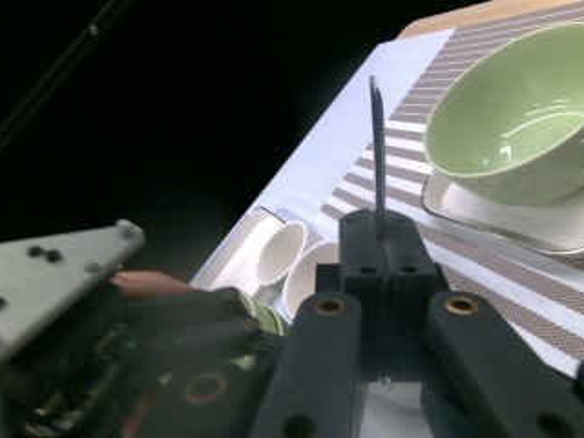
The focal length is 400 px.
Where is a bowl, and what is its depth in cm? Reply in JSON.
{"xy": [522, 130], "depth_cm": 29.0}
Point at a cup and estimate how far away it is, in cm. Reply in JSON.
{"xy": [294, 236], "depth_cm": 34.1}
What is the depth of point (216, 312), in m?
0.195
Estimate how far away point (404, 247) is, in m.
0.098
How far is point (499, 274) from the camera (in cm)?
25.5
